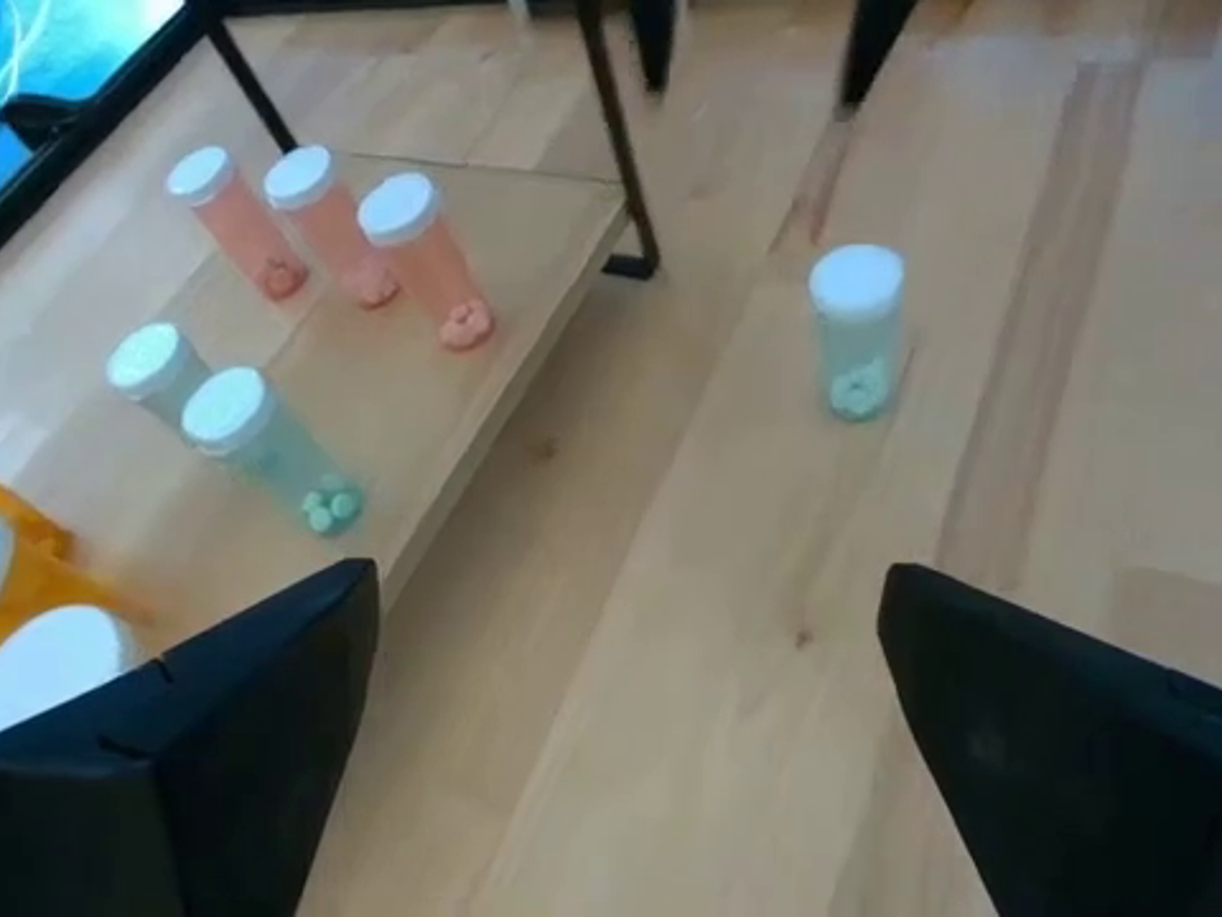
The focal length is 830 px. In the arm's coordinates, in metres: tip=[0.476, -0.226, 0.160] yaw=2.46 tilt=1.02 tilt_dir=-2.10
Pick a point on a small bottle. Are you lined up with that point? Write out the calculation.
Small bottle: pixel (403, 225)
Going straight down, the gripper lands at: (727, 863)
Offset right in the picture ~ -0.070 m
Offset up in the picture ~ 0.164 m
Picture right, in the arm's axes = (cos(yaw), sin(yaw)) = (cos(2.46), sin(2.46)) = (-0.777, 0.630)
Picture up, in the arm's axes = (-sin(yaw), cos(yaw)) = (-0.630, -0.777)
Move = offset right * picture right + offset up * picture up = -0.070 * (-0.777, 0.630) + 0.164 * (-0.630, -0.777) = (-0.049, -0.172) m
Target = tip + move = (0.476, -0.226) + (-0.049, -0.172) = (0.427, -0.398) m
Length of the move = sqrt((-0.049)**2 + (-0.172)**2) = 0.179 m
Lined up (within 0.02 m)? 0.179 >= 0.02, so no
